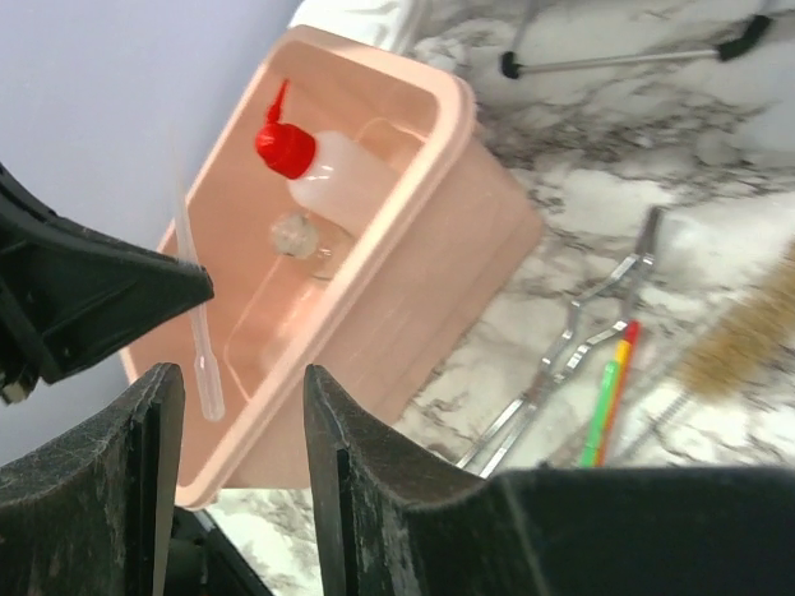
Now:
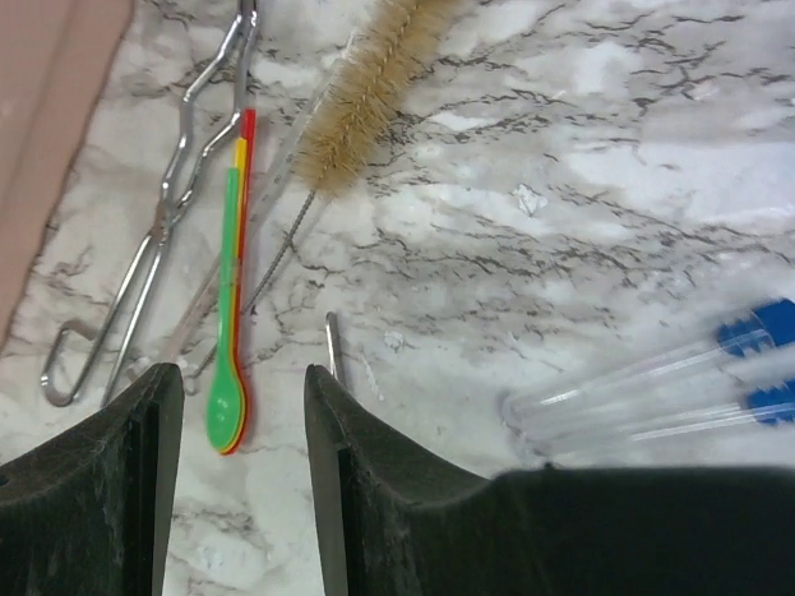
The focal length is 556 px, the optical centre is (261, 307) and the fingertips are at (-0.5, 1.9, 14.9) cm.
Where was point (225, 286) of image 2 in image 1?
[590, 448]
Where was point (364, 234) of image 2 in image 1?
[734, 436]
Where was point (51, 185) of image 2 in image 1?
[448, 343]
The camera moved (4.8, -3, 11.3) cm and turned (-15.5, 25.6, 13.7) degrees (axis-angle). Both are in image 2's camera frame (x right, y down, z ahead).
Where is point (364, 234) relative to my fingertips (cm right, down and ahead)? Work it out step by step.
In image 1: (734, 436)
Lens distortion: too large to triangulate
Estimated depth ≈ 21.6 cm
Right of the camera = (x - centre x) · depth / focal length = (364 - 261) · 21.6 / 556 = 4.0 cm
Down from the camera = (y - centre y) · depth / focal length = (234 - 307) · 21.6 / 556 = -2.8 cm
From the fingertips = (right, down, depth) - fingertips = (4.0, -2.8, 21.6) - (-0.5, 1.9, 14.9) = (4.5, -4.7, 6.7) cm
Between the fingers? no
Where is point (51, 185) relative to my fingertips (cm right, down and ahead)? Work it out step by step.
In image 1: (448, 343)
Lens distortion: small
Without the rotation = (448, 343) rotated by (15.5, -25.6, -13.7) degrees = (180, 176)
Disparity in x = 180 - 51 = 129 px
Pixels from centre = 180 - 261 = -81 px
Depth = (focal length · move right - pixels from centre · move ahead) / disparity = (556 · 4.8 - (-81) · 11.3) / 129 = (2668.8 - (-915.3)) / 129 = 3584.1 / 129 = 27.8 cm
Right of the camera = (x - centre x) · depth / focal length = (51 - 261) · 27.8 / 556 = -10.5 cm
Down from the camera = (y - centre y) · depth / focal length = (185 - 307) · 27.8 / 556 = -6.1 cm
From the fingertips = (right, down, depth) - fingertips = (-10.5, -6.1, 27.8) - (-0.5, 1.9, 14.9) = (-10.0, -8.0, 12.9) cm
Between the fingers? no
